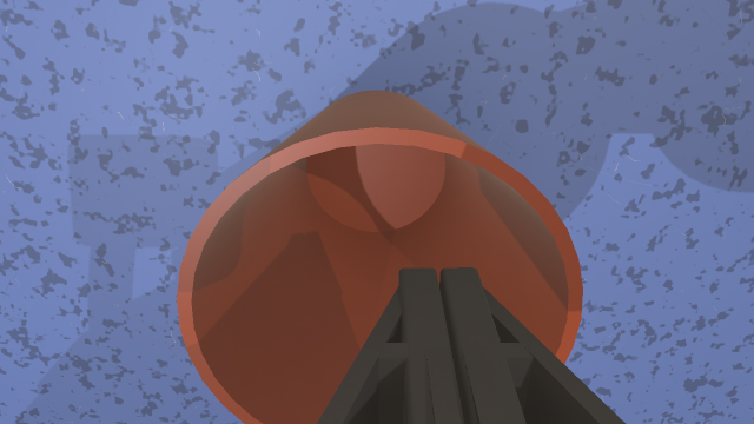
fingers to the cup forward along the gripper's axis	0.096 m
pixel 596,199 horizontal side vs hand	right
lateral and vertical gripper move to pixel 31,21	left by 0.131 m / up by 0.037 m
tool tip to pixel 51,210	0.185 m
